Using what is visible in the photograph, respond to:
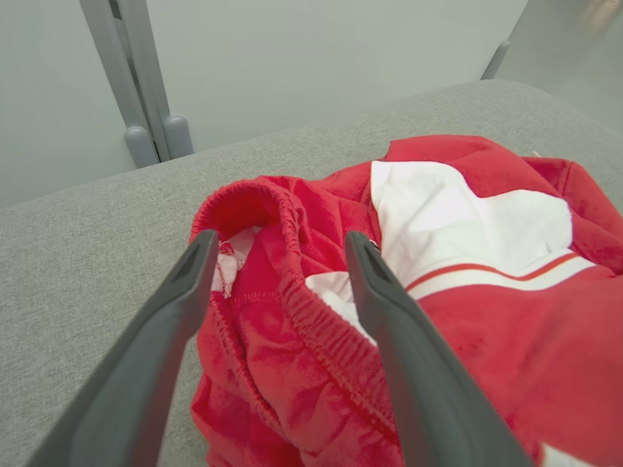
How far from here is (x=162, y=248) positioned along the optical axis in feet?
0.708

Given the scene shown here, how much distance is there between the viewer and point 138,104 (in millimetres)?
473

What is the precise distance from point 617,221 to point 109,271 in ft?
1.085

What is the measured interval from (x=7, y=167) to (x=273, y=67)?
467 millimetres

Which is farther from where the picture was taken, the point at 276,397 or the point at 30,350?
the point at 30,350

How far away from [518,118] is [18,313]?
54.5 cm

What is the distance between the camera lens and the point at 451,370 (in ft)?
0.212

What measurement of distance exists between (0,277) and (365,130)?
352 millimetres

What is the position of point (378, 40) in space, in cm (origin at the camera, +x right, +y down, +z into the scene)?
(13.9, -39.8, 65.5)

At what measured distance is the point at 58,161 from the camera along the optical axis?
45.7 centimetres

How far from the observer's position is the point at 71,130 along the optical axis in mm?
436

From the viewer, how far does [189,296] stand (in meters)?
0.076

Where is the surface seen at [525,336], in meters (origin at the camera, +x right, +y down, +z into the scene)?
(0.078, 0.038, 0.125)

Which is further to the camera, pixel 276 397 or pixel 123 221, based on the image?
pixel 123 221

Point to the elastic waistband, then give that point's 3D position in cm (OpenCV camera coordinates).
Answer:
(304,305), at (-0.2, 2.5, 11.4)

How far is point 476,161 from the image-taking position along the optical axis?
9.38 inches

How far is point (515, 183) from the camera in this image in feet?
0.738

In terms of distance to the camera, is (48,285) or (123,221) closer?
(48,285)
